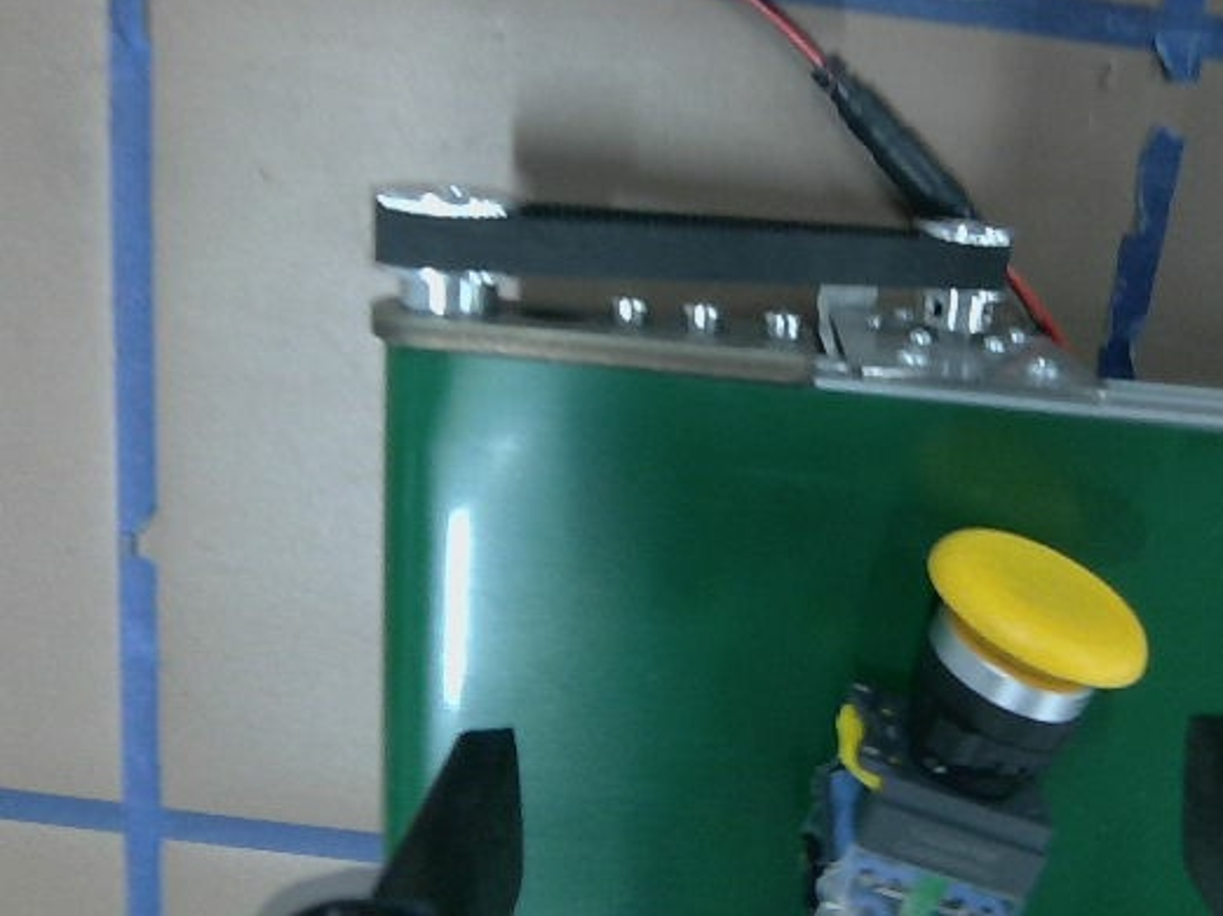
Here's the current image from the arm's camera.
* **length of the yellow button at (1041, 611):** 4.1 cm
